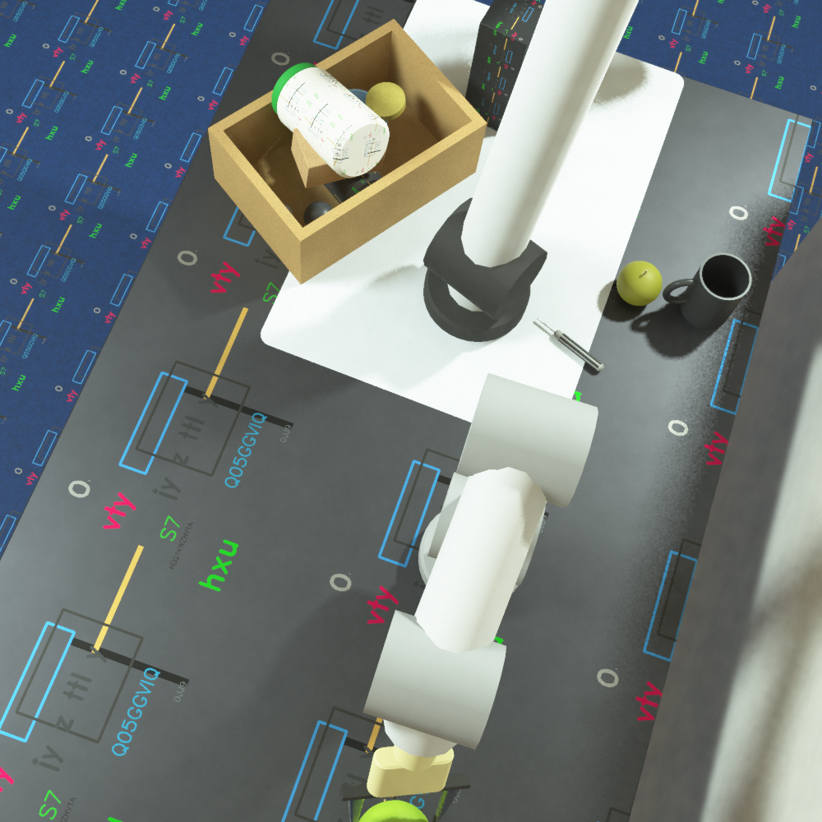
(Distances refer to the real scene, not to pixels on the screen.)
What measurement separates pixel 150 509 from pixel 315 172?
1.537ft

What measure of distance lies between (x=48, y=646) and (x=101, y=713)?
102 mm

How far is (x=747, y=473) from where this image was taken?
1.918 m

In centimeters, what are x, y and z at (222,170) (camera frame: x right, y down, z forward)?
(-25.0, -31.8, 165.0)

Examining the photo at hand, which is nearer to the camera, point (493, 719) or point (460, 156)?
point (493, 719)

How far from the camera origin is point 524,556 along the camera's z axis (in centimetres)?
115.6

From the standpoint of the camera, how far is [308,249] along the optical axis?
1580 millimetres

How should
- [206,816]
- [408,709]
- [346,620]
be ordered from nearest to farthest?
[408,709], [206,816], [346,620]

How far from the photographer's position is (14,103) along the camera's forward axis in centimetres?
255.0

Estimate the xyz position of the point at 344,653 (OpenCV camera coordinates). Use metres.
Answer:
(-0.079, 0.289, 1.489)

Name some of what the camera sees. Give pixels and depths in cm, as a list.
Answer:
- cap [386,100]: 166.4 cm
- screwdriver [575,348]: 164.0 cm

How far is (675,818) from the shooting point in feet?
5.409

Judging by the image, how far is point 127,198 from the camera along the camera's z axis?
8.175 feet

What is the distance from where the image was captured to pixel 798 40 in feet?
9.043

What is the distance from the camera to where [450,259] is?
153.7cm

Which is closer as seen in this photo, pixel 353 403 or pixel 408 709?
pixel 408 709

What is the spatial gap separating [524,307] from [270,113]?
41.9cm

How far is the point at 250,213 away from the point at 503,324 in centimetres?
36.8
